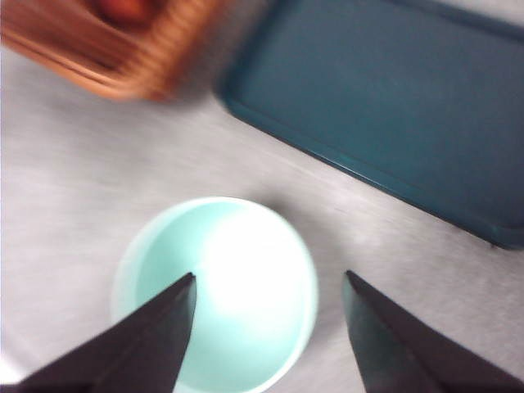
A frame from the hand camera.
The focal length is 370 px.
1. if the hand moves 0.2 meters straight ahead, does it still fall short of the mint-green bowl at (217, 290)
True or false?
False.
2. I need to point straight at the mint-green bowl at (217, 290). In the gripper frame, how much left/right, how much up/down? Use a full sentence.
In the end effector's frame, pointing the fingers straight at the mint-green bowl at (217, 290) calls for a shift of 0.039 meters left and 0.094 meters down.
